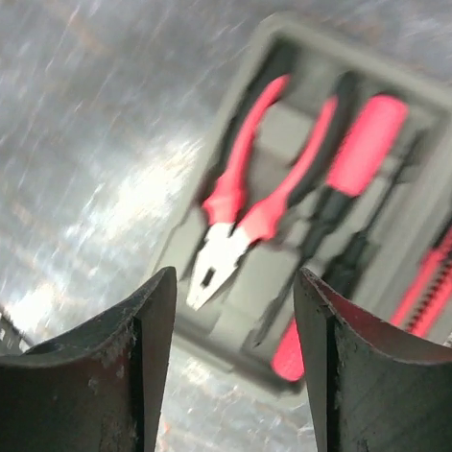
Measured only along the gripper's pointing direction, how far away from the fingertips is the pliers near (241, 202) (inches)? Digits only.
2.9
